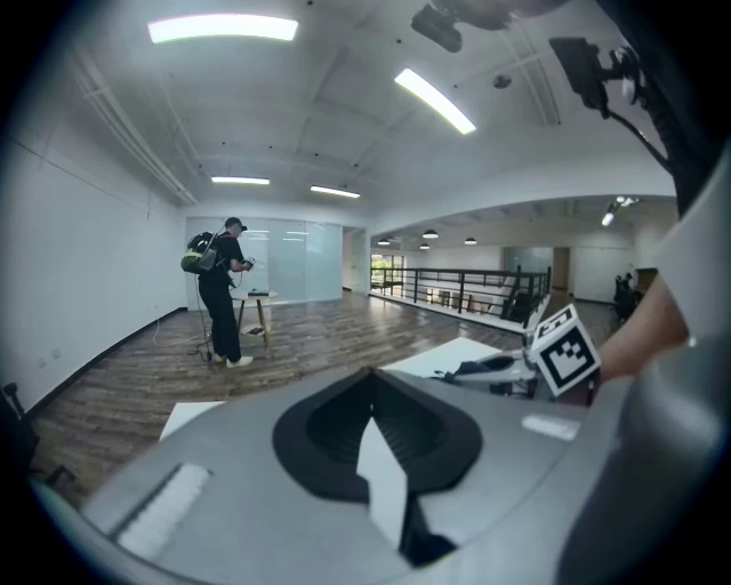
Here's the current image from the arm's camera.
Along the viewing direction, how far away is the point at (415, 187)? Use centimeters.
369.4
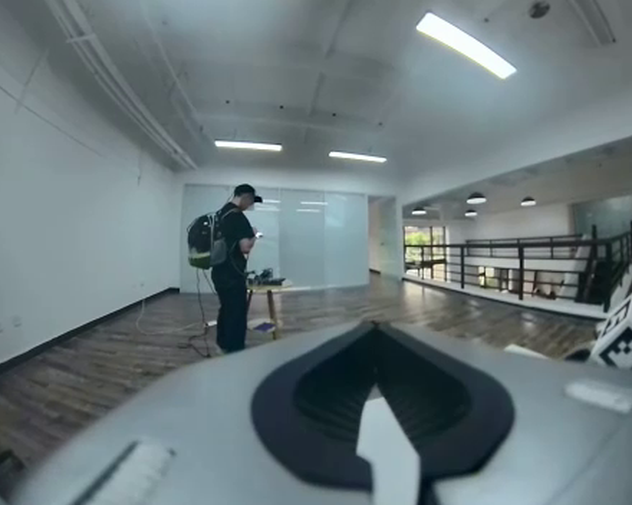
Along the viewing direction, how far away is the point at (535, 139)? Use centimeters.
169.8
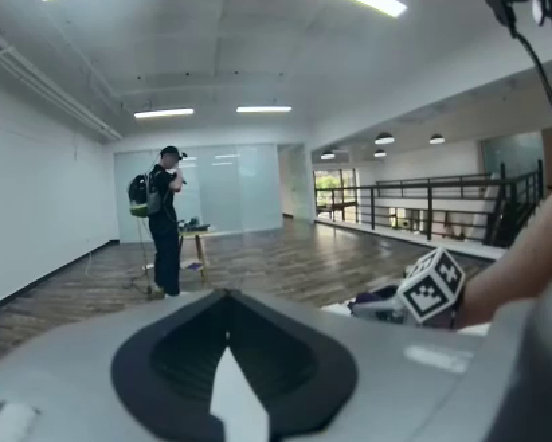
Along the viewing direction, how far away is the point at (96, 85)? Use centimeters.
213.4
